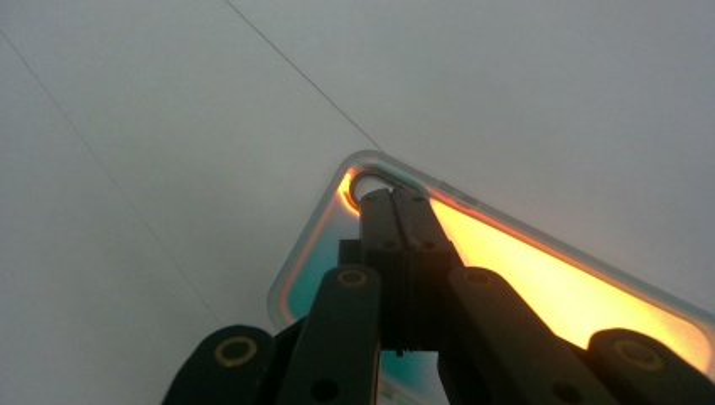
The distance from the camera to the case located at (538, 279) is 5.2 inches.
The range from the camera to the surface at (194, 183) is 6.1 inches.
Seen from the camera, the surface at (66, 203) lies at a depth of 6.2 inches.
